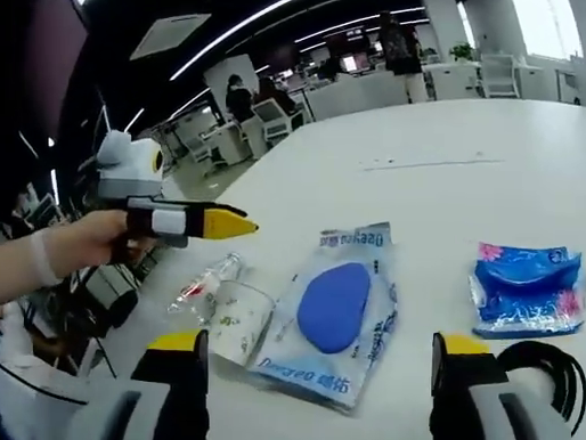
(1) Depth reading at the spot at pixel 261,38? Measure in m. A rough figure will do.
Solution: Approximately 4.1 m
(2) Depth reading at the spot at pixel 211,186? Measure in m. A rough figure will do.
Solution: Approximately 3.9 m
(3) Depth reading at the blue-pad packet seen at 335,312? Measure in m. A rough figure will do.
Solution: Approximately 0.2 m
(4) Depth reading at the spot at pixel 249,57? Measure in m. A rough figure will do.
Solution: Approximately 4.4 m
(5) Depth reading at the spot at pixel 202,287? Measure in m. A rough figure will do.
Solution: Approximately 0.3 m
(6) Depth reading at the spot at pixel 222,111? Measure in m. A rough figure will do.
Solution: Approximately 4.8 m
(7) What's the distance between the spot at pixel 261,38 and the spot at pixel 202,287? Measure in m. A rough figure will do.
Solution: Approximately 5.6 m
